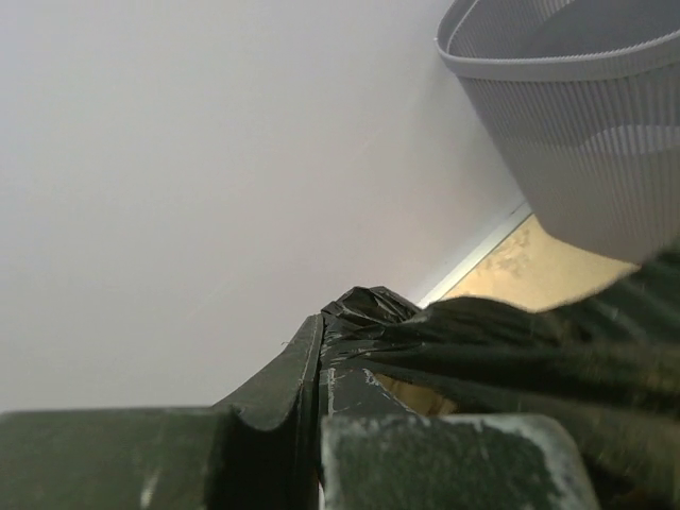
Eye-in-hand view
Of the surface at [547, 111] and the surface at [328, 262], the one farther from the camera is the surface at [328, 262].
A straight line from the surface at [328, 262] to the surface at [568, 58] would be 336 millimeters long.
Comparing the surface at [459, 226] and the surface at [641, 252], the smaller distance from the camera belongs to the surface at [641, 252].
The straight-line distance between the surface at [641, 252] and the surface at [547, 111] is 223 millimeters.
